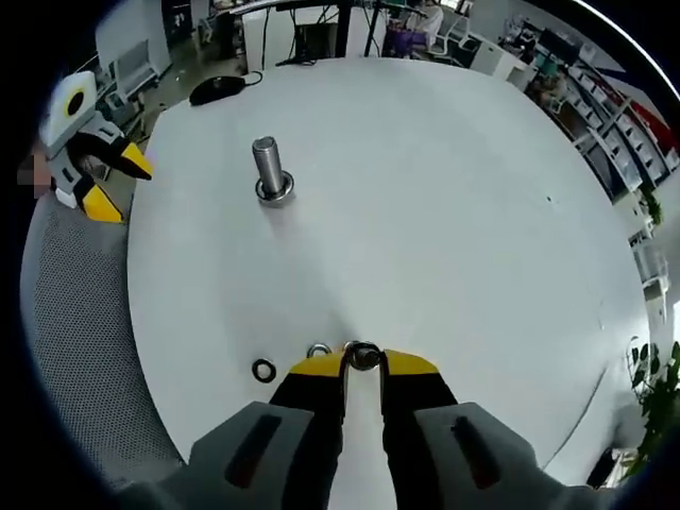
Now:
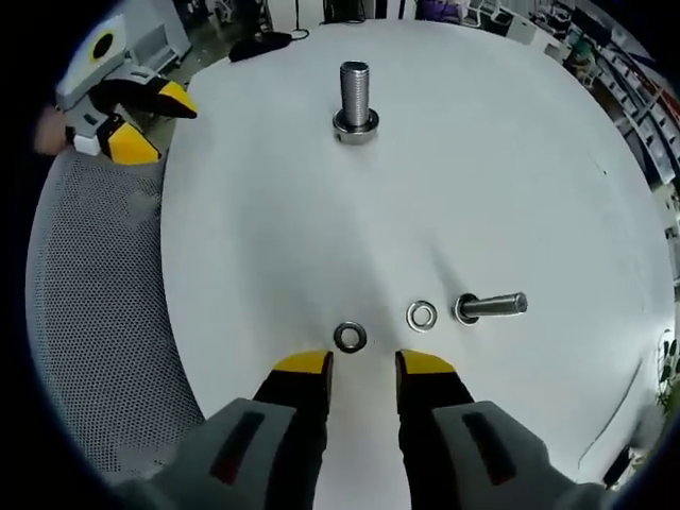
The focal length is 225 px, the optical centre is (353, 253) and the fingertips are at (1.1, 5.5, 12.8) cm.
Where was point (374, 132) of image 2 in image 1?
[291, 195]
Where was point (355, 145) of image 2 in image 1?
[275, 208]
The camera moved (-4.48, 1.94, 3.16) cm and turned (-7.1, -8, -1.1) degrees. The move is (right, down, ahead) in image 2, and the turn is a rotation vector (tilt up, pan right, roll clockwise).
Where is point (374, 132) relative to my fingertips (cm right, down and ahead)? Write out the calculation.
Same point in image 1: (291, 195)
Lens distortion: too large to triangulate
Estimated depth ≈ 15.6 cm
Right of the camera ≈ 1.6 cm
Down from the camera ≈ -9.4 cm
Offset = (right, down, depth) − fingertips = (1.6, -9.4, 15.6) − (1.1, 5.5, 12.8) = (0.5, -14.9, 2.8) cm
If I closed now, would that point be between the fingertips? no
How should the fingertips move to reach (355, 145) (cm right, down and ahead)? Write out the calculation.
Same point in image 1: (275, 208)
Lens distortion: too large to triangulate
Estimated depth ≈ 16.7 cm
Right of the camera ≈ 0.1 cm
Down from the camera ≈ -8.8 cm
Offset = (right, down, depth) − fingertips = (0.1, -8.8, 16.7) − (1.1, 5.5, 12.8) = (-1.0, -14.3, 3.9) cm
If I closed now, would that point be between the fingertips? no
